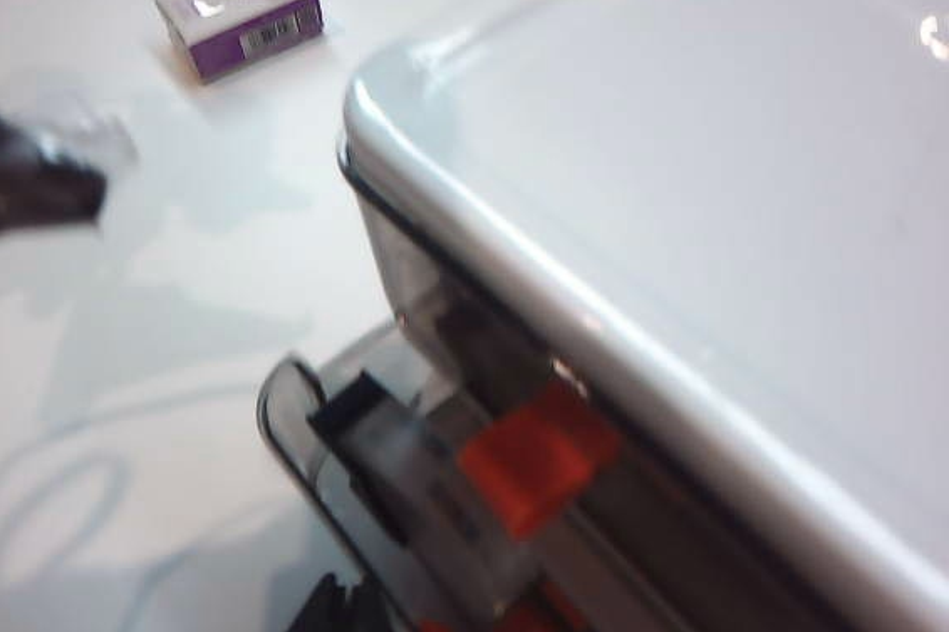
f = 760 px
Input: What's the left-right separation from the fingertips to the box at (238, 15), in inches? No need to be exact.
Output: About 4 inches to the left, I think.
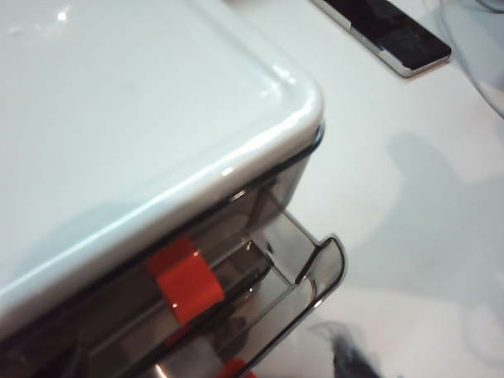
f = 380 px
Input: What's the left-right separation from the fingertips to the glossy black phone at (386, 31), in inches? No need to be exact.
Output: About 6 inches to the right, I think.
